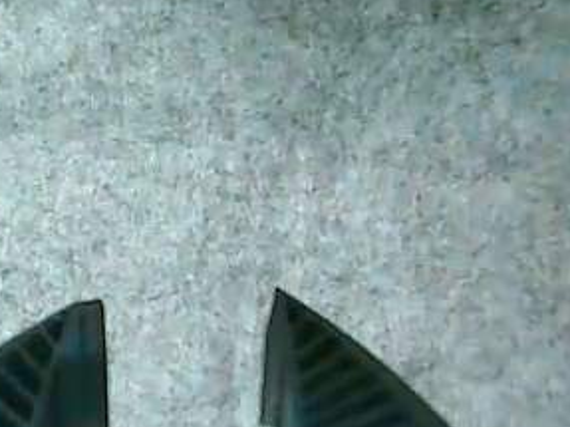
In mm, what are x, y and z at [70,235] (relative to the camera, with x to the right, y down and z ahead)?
(-48, 5, 197)

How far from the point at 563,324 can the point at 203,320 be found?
7.9 centimetres

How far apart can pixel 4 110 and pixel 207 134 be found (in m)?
0.04

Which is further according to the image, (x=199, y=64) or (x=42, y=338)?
(x=199, y=64)

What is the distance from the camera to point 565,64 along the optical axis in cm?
19.5

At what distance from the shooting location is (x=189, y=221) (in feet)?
0.65

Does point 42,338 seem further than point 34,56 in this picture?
No

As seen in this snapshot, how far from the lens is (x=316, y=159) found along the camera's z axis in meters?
0.20

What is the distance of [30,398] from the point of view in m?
0.11

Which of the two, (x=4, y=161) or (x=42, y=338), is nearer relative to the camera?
(x=42, y=338)

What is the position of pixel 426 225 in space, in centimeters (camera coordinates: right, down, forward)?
(3.0, 0.2, 20.1)

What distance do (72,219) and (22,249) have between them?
1.4cm

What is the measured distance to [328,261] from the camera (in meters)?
0.20

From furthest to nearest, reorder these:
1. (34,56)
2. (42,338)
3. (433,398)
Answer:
(433,398) > (34,56) > (42,338)

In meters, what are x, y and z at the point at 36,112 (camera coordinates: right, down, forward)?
(-0.054, -0.022, 0.190)

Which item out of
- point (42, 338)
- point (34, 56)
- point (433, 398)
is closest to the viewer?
point (42, 338)

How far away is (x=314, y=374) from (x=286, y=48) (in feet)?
0.30

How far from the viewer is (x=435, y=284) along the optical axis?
20.5 cm

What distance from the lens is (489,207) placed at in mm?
201

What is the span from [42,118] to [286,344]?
94mm

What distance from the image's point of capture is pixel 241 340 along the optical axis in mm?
206

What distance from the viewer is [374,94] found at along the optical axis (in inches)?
7.63

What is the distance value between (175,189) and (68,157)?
0.081 feet
